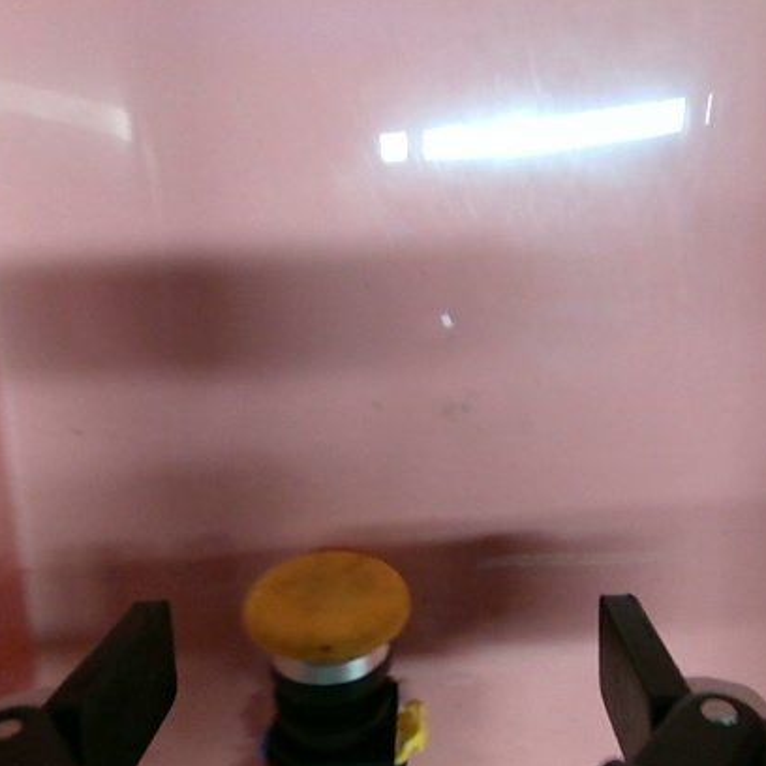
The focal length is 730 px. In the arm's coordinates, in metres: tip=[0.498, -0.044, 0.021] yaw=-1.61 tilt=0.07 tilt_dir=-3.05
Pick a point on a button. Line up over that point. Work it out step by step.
Button: at (329, 656)
Going straight down, the gripper lands at: (389, 605)
Error right in the image ≈ -0.014 m
Error up in the image ≈ -0.006 m
Image right, in the arm's axes = (cos(yaw), sin(yaw)) = (cos(-1.61), sin(-1.61)) = (-0.039, -0.999)
Image up, in the arm's axes = (-sin(yaw), cos(yaw)) = (0.999, -0.039)
Move = error right * image right + error up * image up = -0.014 * (-0.039, -0.999) + (-0.006) * (0.999, -0.039) = (-0.005, 0.014) m
Target = tip + move = (0.498, -0.044) + (-0.005, 0.014) = (0.493, -0.030) m
Length of the move = sqrt((-0.005)^2 + 0.014^2) = 0.015 m
Lined up already (within 0.02 m)? 0.015 < 0.02, so yes
